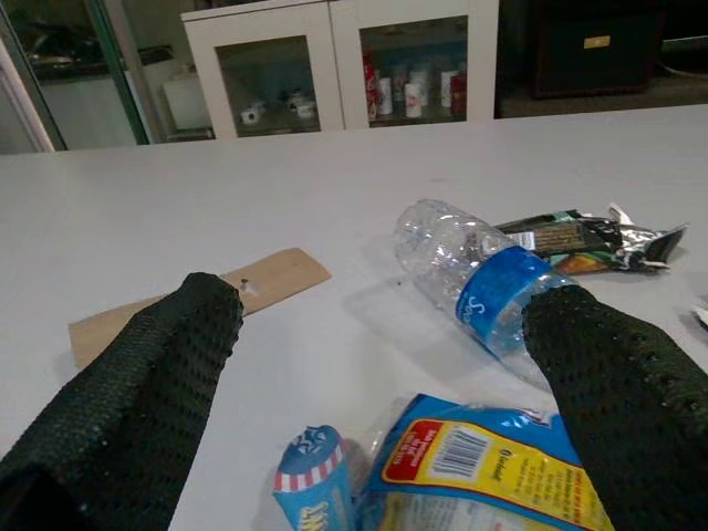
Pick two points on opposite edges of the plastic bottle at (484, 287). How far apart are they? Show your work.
True size ≈ 4.8 cm
Edges: (461, 322), (516, 242)
Size in pixels = √((516 - 461)² + (322 - 242)²) = 97 px
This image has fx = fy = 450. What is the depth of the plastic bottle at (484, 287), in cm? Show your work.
Depth = focal length × true size / size in pixels = 450 × 4.8 / 97 = 22.3 cm
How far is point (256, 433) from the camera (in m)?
0.200
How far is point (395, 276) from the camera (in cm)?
29.8
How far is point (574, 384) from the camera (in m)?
0.085
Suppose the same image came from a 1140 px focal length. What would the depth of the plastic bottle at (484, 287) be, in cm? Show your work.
Depth = focal length × true size / size in pixels = 1140 × 4.8 / 97 = 56.4 cm
